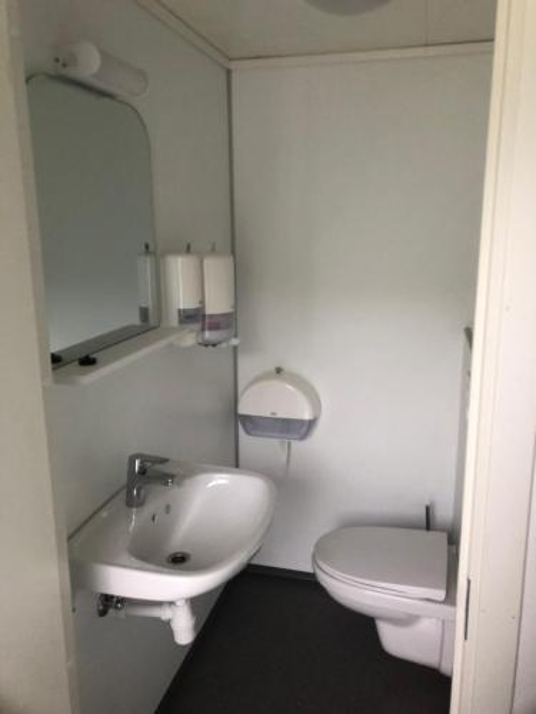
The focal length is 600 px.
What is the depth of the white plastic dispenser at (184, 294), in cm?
184.4
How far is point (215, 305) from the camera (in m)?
2.008
